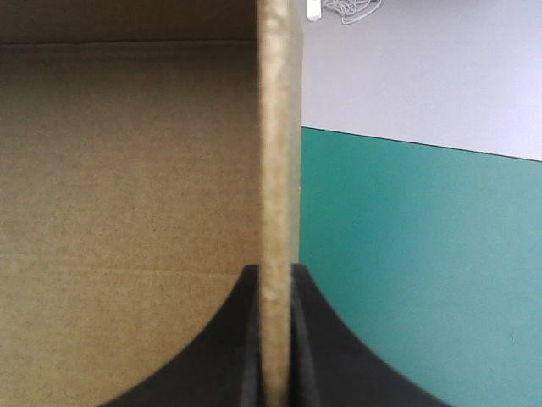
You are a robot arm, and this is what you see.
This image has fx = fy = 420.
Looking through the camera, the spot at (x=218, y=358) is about 73 millimetres away.
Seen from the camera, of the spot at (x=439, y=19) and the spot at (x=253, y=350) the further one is the spot at (x=439, y=19).
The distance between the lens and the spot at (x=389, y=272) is 484 millimetres.
